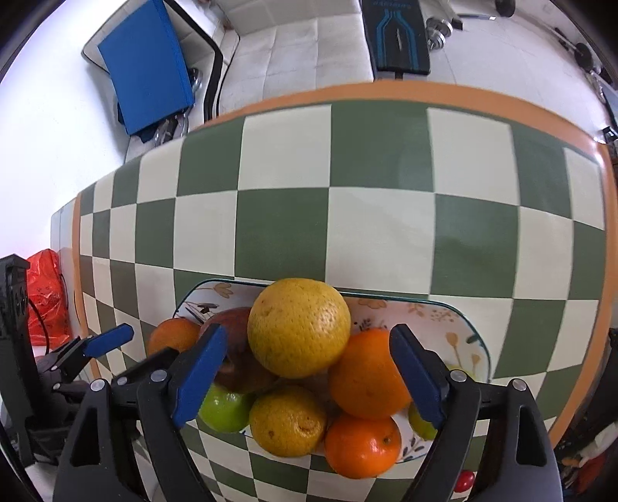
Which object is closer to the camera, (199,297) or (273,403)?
(273,403)

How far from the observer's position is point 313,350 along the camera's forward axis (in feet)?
0.368

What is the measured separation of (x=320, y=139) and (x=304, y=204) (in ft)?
0.184

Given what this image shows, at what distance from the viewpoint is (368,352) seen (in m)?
0.129

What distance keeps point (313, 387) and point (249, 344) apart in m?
0.088

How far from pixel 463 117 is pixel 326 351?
20.6 cm

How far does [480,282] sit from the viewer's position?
149 mm

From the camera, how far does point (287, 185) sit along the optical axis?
7.28 inches

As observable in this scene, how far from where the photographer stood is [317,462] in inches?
7.92

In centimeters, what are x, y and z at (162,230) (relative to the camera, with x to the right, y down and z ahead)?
(-16.0, -3.5, 22.8)

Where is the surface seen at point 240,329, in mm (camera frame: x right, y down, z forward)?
(-42, 43, 144)

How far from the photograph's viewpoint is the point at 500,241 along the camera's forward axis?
142mm

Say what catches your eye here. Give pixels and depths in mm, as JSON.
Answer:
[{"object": "checkered tabletop", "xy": [379, 232], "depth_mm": 169}, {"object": "painted plate", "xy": [456, 321], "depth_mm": 133}, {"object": "big yellow orange", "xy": [299, 328], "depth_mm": 111}]

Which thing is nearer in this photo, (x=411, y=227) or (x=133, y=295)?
(x=411, y=227)

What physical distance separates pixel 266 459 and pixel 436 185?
1.138 ft

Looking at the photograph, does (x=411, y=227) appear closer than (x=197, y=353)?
No

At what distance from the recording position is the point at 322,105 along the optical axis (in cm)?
17.0

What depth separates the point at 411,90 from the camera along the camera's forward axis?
0.496ft
